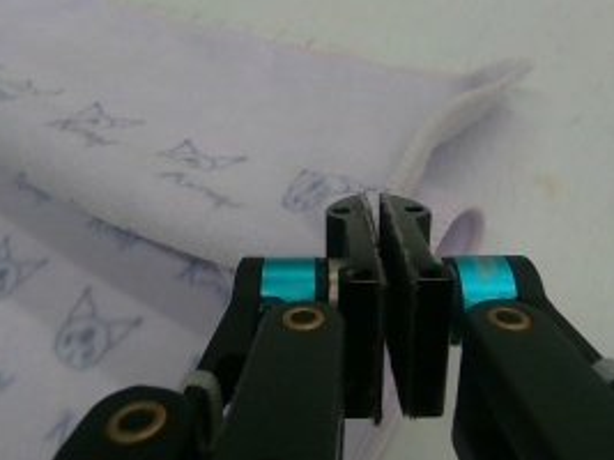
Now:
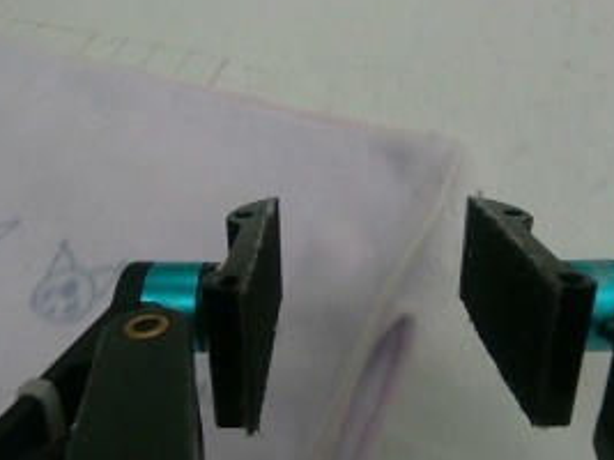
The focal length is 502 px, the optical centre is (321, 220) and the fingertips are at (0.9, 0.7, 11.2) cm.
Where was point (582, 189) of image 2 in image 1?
out of view
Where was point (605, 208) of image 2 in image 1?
out of view
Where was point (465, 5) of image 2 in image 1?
[530, 4]
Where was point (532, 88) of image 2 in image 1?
[587, 72]
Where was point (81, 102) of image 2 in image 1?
[196, 57]
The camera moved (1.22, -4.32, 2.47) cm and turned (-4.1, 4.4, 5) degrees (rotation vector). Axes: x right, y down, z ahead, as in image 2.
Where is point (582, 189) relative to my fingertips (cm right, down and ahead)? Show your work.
Match in image 1: out of view, so can't triangulate
Depth ≈ 15.4 cm
Right of the camera = (x - centre x) · depth / focal length = (582 - 321) · 15.4 / 502 = 8.0 cm
Down from the camera = (y - centre y) · depth / focal length = (189 - 220) · 15.4 / 502 = -1.0 cm
From the fingertips = (right, down, depth) - fingertips = (8.0, -1.0, 15.4) - (0.9, 0.7, 11.2) = (7.1, -1.7, 4.2) cm
Would closing now pinch that exact spot? no
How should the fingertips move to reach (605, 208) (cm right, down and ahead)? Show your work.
Match in image 1: out of view, so can't triangulate
Depth ≈ 14.9 cm
Right of the camera = (x - centre x) · depth / focal length = (605 - 321) · 14.9 / 502 = 8.4 cm
Down from the camera = (y - centre y) · depth / focal length = (208 - 220) · 14.9 / 502 = -0.4 cm
From the fingertips = (right, down, depth) - fingertips = (8.4, -0.4, 14.9) - (0.9, 0.7, 11.2) = (7.5, -1.1, 3.7) cm
Would closing now pinch that exact spot? no
